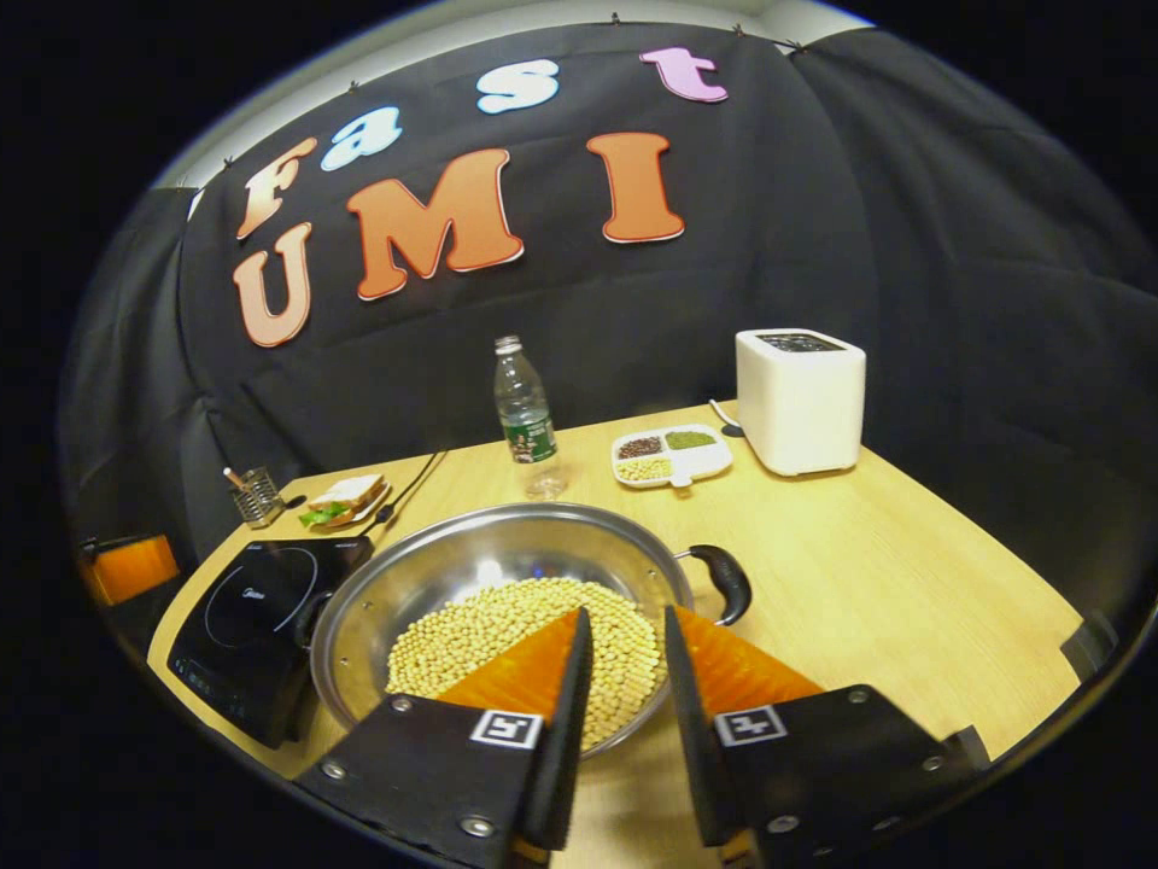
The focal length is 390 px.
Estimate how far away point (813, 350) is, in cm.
38.0
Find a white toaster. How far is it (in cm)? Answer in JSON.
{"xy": [799, 366], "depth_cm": 36.6}
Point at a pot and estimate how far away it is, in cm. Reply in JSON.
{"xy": [515, 541], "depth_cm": 32.9}
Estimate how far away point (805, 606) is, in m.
0.255
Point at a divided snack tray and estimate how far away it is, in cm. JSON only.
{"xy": [702, 460], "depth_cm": 49.5}
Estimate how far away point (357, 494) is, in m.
0.498
